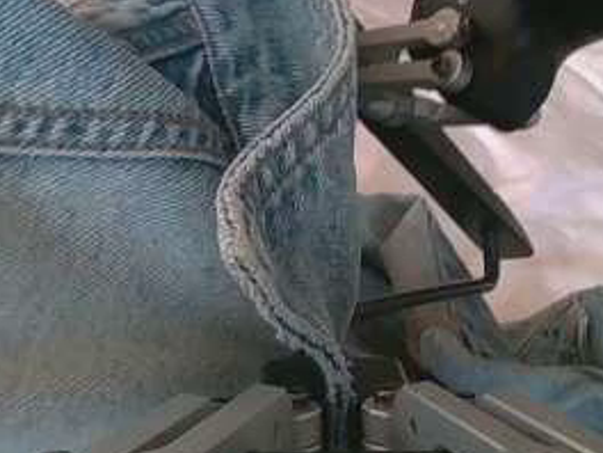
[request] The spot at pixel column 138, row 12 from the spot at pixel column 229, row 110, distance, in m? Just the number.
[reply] 0.035
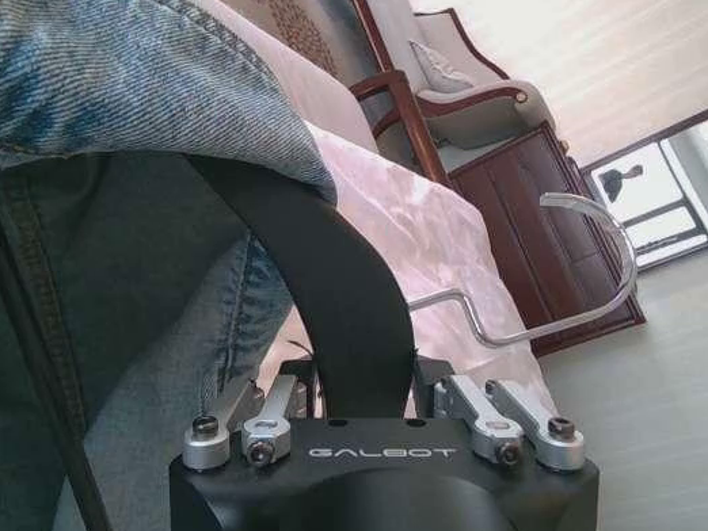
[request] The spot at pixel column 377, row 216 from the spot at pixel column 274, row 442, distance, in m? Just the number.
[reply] 0.792
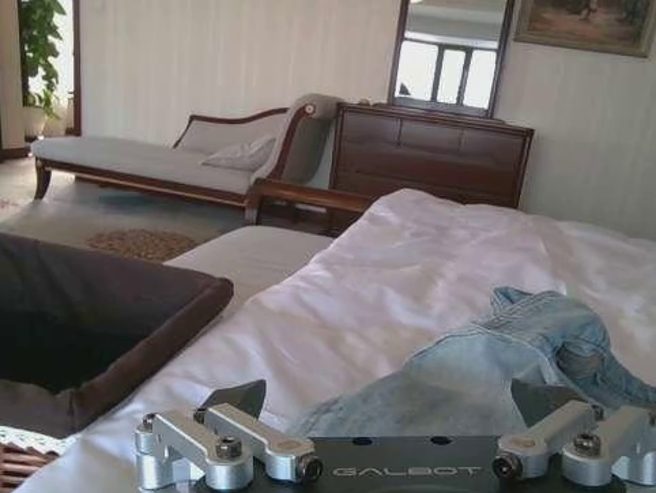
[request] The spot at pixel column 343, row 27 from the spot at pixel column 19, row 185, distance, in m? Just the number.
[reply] 2.492
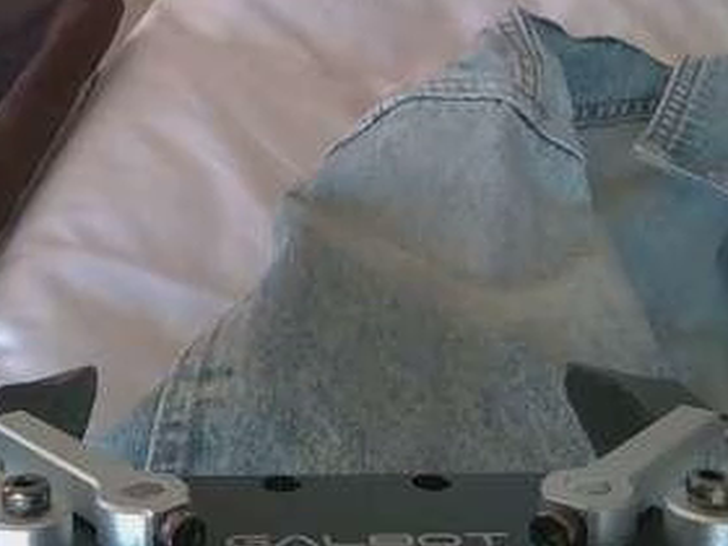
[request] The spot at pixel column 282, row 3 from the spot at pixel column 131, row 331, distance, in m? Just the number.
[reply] 0.311
